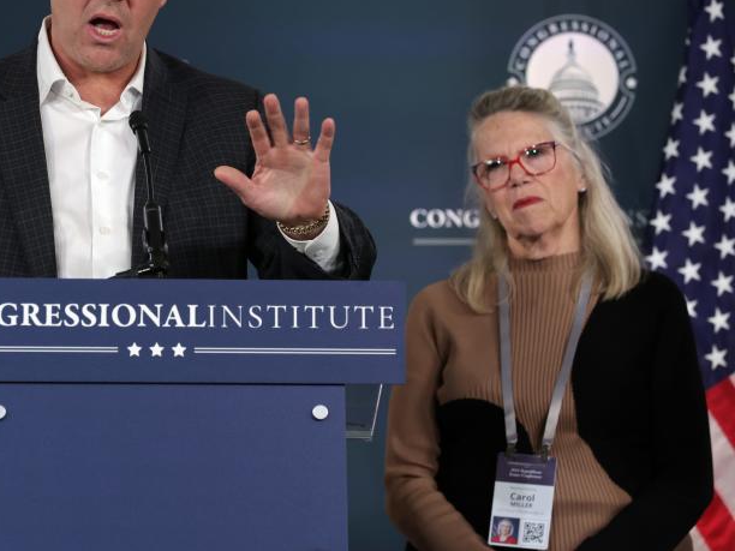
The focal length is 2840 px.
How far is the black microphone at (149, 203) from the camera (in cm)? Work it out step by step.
Opposite edges: (140, 111), (130, 277)
Real span across the line of sight ≈ 24.1 cm
Span in the image = √((140 − 130)² + (277 − 111)²) = 166 px
Distance from the camera = focal length × real span ÷ span in the image = 2840 × 24.1 ÷ 166 = 412.3 cm
